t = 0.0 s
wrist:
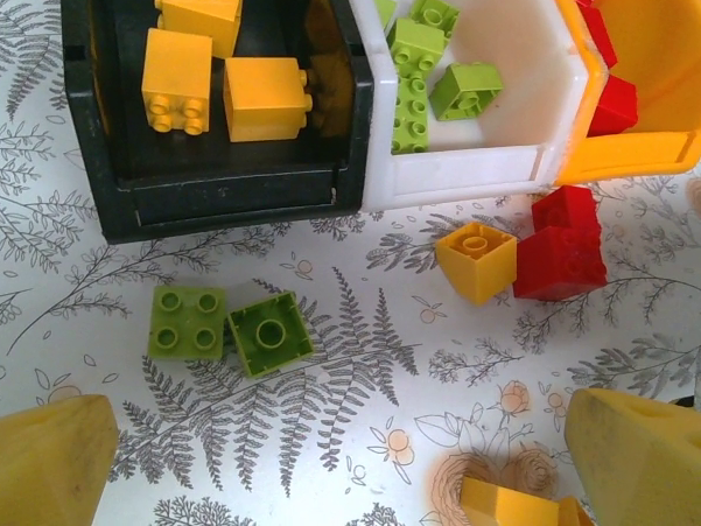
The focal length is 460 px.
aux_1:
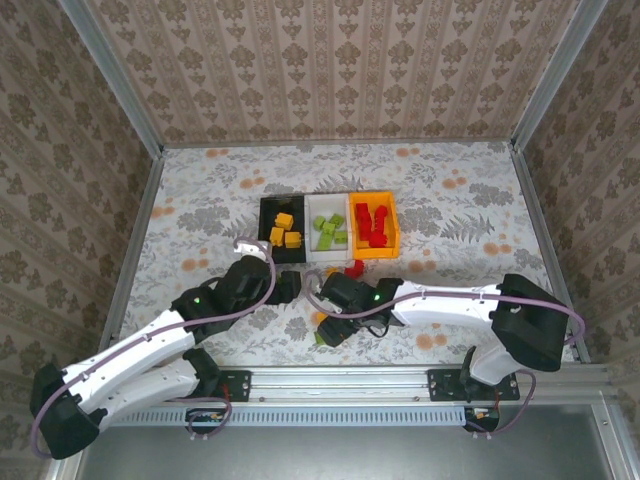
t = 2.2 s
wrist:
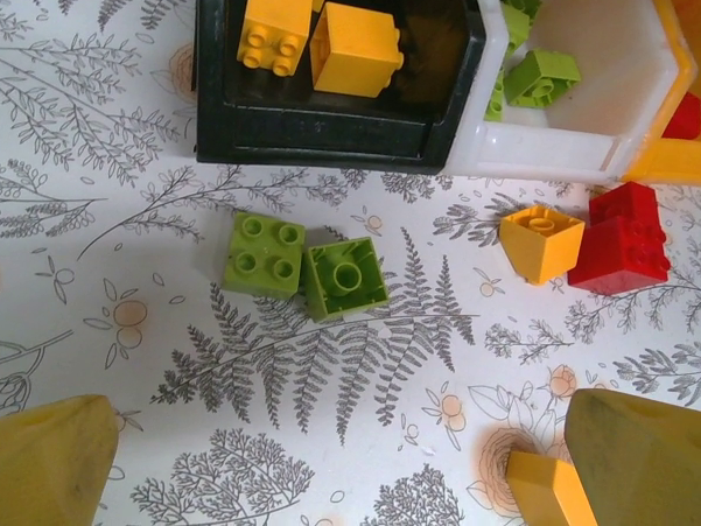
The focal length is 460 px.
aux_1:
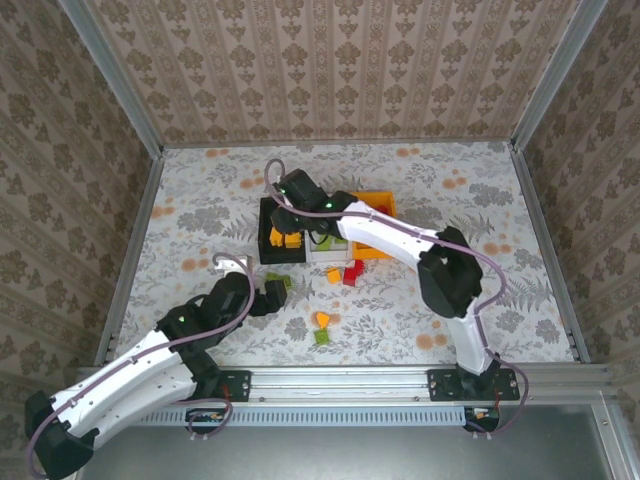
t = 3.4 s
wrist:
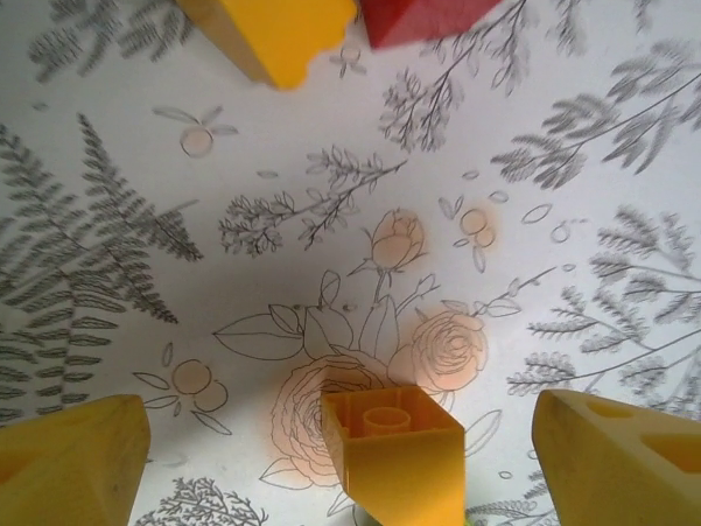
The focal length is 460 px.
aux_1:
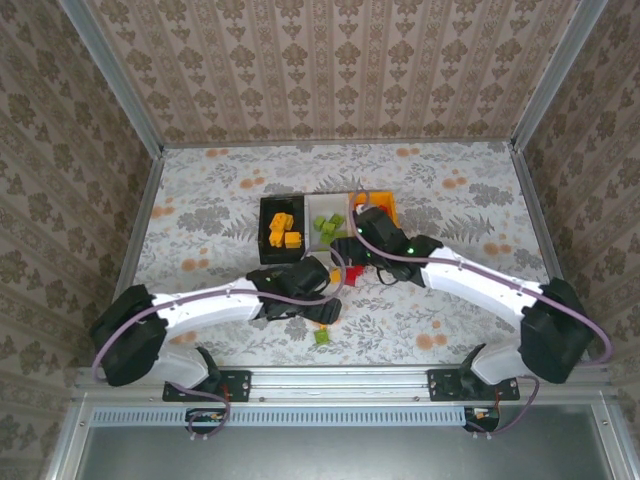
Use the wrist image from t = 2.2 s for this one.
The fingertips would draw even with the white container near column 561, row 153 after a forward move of 6.9 in.
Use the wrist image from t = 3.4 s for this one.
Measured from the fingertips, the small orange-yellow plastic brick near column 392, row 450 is 1.0 in away.
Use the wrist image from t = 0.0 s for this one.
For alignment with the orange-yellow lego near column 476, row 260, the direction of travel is right.
